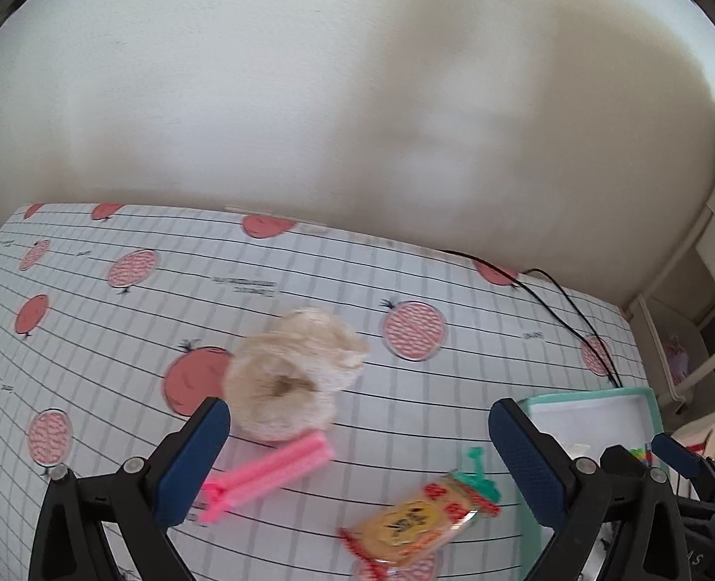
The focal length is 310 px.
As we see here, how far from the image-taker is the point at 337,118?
322mm

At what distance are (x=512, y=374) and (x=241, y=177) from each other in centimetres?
41.5

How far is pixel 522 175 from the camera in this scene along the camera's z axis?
33.0cm

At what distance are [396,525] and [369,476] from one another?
47mm

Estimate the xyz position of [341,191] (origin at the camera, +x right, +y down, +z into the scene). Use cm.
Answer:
(-2.1, -13.2, 39.5)

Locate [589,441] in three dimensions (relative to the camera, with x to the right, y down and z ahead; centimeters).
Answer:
(23.1, 14.4, 21.0)

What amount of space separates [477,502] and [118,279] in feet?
1.304

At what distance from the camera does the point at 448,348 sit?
27.0 centimetres

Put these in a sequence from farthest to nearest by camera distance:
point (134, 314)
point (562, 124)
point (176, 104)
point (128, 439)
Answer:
point (176, 104) > point (562, 124) > point (134, 314) > point (128, 439)

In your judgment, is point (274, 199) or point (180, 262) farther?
point (274, 199)

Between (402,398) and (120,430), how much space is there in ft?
0.778

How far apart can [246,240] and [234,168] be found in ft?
0.449

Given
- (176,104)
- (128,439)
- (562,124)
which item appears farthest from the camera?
(176,104)

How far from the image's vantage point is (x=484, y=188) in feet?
1.171

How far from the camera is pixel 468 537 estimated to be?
0.159 m

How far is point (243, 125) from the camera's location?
1.098 ft

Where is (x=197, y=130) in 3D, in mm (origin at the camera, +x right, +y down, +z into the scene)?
(-219, -225, 340)

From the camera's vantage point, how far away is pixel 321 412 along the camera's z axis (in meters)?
0.195

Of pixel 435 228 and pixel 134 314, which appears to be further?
pixel 435 228

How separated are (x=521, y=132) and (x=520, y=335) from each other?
0.237 metres

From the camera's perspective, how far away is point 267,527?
153 mm

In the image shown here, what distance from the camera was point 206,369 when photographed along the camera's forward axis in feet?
0.735
